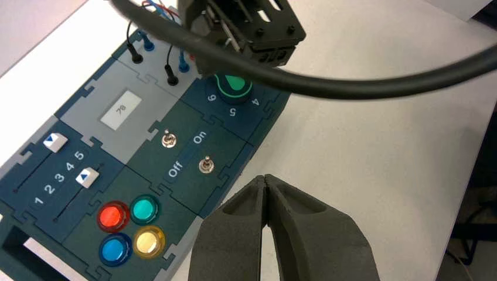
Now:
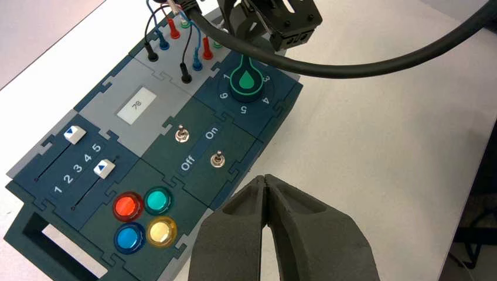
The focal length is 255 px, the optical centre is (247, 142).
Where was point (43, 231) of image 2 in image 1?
[25, 244]
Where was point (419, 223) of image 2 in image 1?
[415, 223]
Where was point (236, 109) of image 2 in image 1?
[225, 111]
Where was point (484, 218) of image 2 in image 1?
[481, 213]
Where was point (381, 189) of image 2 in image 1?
[376, 189]
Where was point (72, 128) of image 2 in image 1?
[52, 136]
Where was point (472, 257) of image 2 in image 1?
[468, 253]
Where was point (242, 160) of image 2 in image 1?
[232, 165]
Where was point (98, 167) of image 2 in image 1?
[81, 176]
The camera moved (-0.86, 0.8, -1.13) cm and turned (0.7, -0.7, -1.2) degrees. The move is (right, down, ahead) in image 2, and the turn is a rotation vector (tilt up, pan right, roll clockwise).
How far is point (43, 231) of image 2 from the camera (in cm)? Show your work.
In image 1: (25, 244)
Lens distortion: small
Without the rotation = (25, 244) rotated by (-0.7, 0.7, 1.2) degrees = (27, 242)
Shift in x = 27 - 43 = -16 px
Pixels from centre = 27 - 247 = -220 px
Depth = (focal length * move right - pixels from centre * move ahead) / shift = (255 * (-0.86) - (-220) * (-1.13)) / (-16) = (-219.3 - 248.6) / (-16) = -467.9 / (-16) = 29.2 cm
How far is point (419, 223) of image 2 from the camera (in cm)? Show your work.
In image 1: (415, 223)
Lens distortion: small
Without the rotation = (415, 223) rotated by (-0.7, 0.7, 1.2) degrees = (418, 231)
Shift in y = 231 - 223 = 8 px, too small to triangulate
Depth by eye: about 37.9 cm
